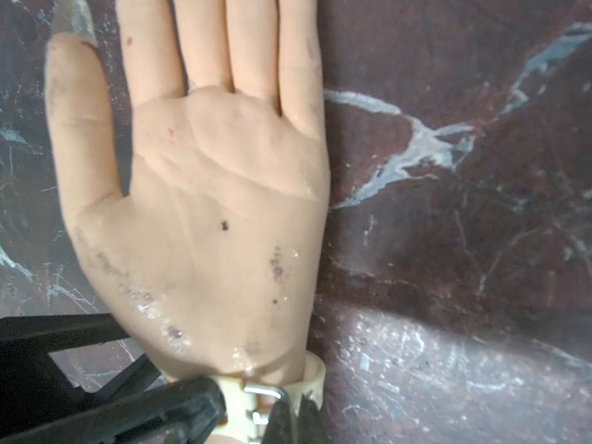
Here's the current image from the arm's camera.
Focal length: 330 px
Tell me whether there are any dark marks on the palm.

Yes, there are several.

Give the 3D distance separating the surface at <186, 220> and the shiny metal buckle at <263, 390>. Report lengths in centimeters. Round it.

6

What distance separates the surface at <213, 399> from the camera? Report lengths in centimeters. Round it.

10

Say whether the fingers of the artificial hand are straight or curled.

The fingers are held out straight.

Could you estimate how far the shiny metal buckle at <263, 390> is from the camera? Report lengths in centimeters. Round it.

10

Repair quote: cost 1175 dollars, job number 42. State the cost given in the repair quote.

1175 dollars

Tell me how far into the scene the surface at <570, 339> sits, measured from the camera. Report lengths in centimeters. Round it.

9

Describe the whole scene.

A flesh-coloured artificial hand lies palm up on a dark reddish, marble-patterned surface with pale veins. It has scuffs and dark spots, and there is a cream strap with a metal buckle at its wrist. Black gripper parts reach in from the lower left.

